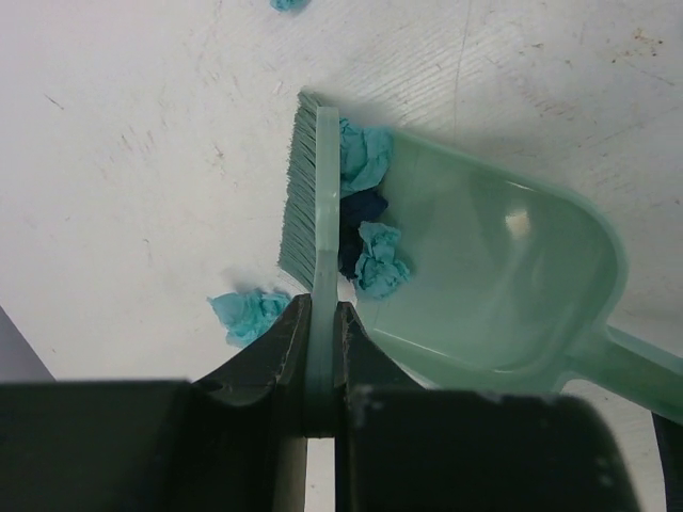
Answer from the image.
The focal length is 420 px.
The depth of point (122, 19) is 26.3 cm.
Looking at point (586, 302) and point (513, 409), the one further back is point (586, 302).
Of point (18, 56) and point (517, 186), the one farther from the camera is point (18, 56).
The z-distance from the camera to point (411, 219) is 24.8 cm.
